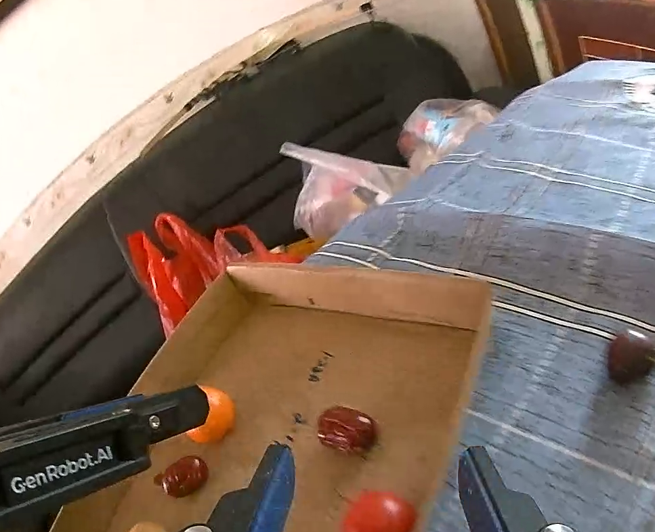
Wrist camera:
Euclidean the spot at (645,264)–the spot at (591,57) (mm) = 915
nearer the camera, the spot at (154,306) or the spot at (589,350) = spot at (589,350)
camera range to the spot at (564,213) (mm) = 266
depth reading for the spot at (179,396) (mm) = 160
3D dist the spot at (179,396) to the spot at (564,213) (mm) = 272
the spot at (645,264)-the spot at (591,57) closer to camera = spot at (645,264)
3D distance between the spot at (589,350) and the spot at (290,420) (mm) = 169
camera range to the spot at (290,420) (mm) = 224
